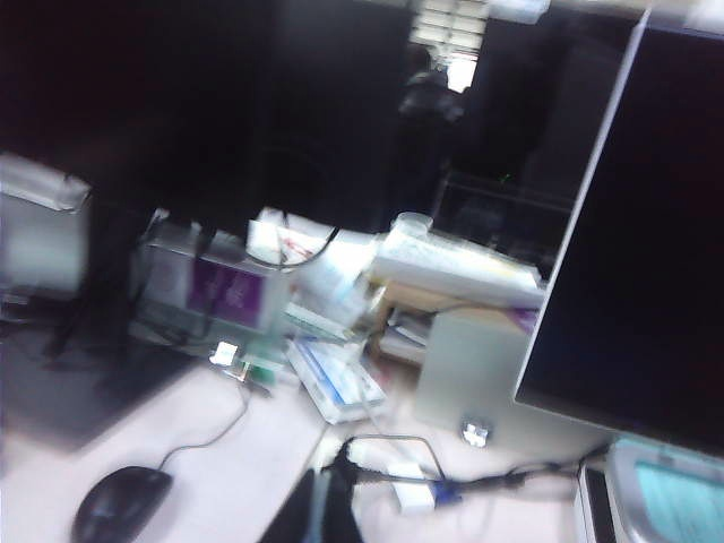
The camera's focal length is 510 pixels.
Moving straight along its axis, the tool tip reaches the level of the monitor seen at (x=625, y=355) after 27.8 centimetres.
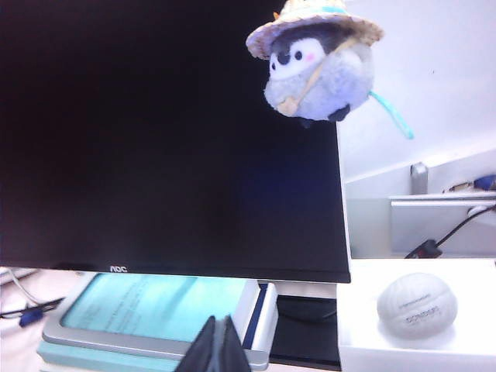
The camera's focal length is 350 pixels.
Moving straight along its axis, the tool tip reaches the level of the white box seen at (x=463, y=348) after 14.0 centimetres.
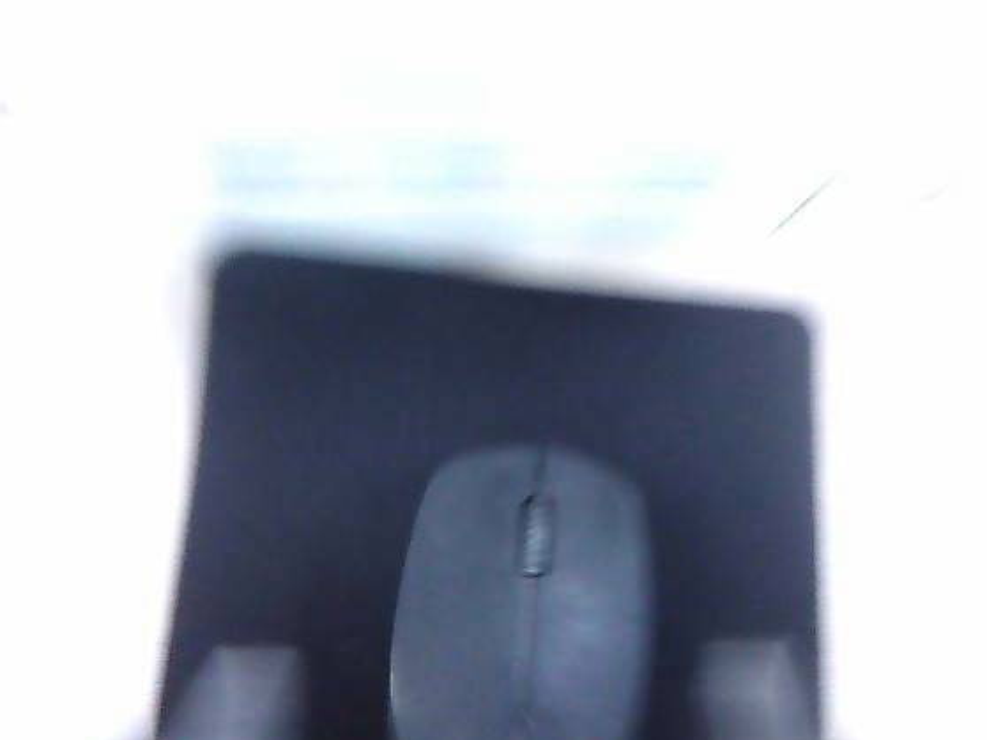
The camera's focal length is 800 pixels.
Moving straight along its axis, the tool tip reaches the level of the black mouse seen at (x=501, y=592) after 7.5 centimetres.
